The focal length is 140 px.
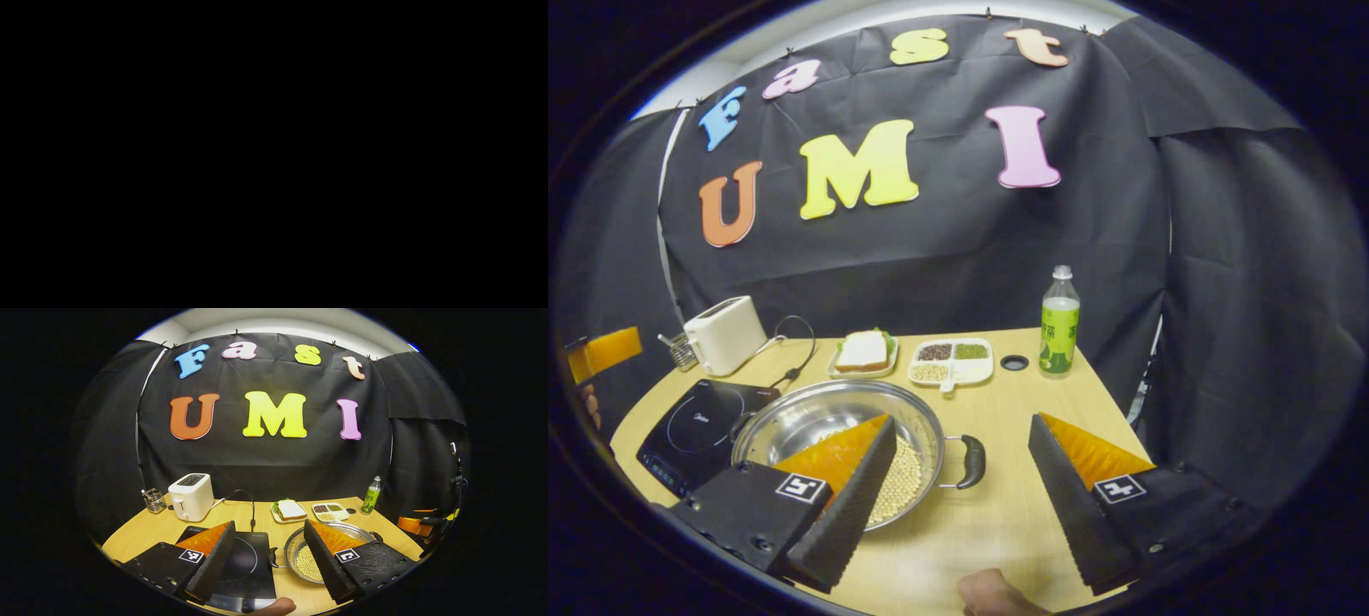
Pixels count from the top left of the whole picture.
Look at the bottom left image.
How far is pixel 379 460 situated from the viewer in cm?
73.8

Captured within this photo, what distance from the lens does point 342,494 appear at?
0.74m

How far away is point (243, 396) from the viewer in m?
0.66

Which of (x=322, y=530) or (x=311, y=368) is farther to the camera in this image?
(x=311, y=368)

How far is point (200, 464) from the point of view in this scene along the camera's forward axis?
2.248 ft

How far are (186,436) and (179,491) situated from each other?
1.355 feet

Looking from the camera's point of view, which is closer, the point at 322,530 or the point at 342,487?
the point at 322,530

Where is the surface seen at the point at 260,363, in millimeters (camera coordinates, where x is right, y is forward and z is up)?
(-77, 624, 704)

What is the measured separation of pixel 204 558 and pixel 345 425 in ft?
2.83

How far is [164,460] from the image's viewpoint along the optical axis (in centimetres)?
62.8

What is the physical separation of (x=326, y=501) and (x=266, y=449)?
1.453ft

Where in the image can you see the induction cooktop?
(244,569)

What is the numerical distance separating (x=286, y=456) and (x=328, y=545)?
64.8 cm

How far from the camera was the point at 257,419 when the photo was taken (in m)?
0.69

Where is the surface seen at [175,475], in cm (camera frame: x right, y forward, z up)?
(-57.7, 66.2, -7.6)

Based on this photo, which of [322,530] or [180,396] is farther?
[180,396]

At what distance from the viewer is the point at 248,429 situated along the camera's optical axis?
2.283 feet

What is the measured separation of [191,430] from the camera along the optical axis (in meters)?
0.64

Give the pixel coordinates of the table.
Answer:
[141, 530]
